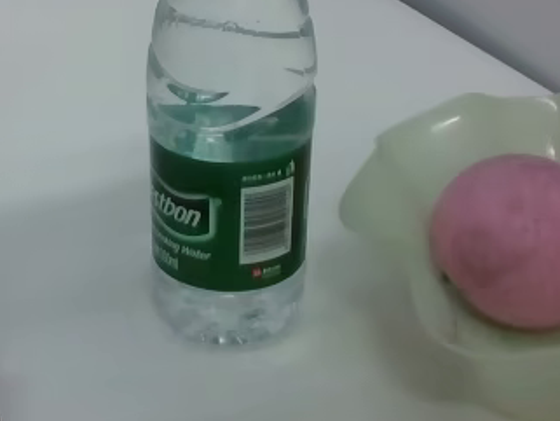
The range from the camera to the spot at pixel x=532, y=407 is 0.367 m.
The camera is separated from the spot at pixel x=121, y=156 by 0.530 m.
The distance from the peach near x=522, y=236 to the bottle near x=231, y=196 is 0.107 m.
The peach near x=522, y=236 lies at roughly 0.387 m from the camera.
